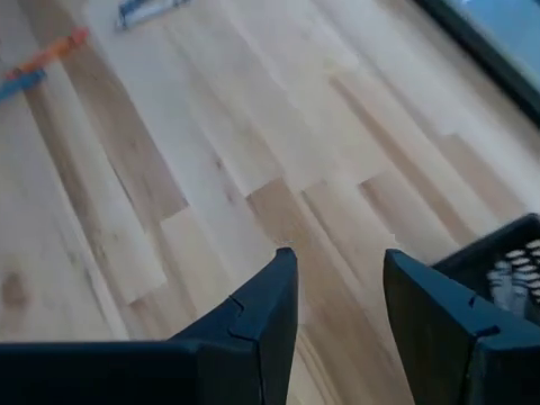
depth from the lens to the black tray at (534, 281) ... 26.3 centimetres
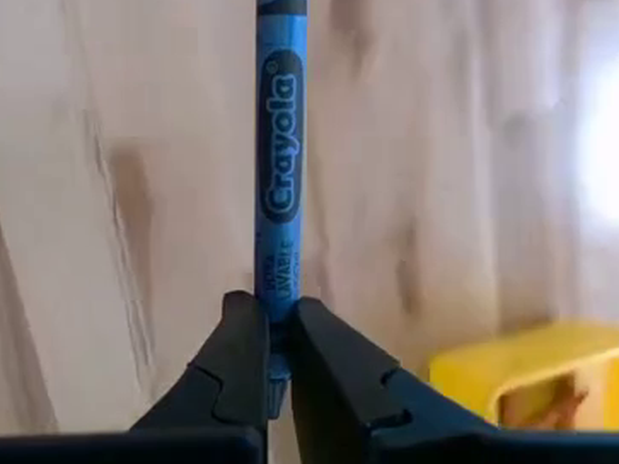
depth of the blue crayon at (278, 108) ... 8.9 centimetres
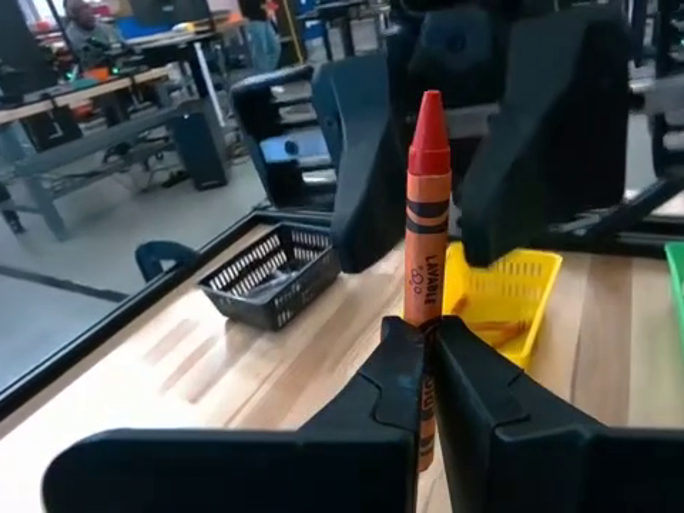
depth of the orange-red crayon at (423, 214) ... 9.1 centimetres
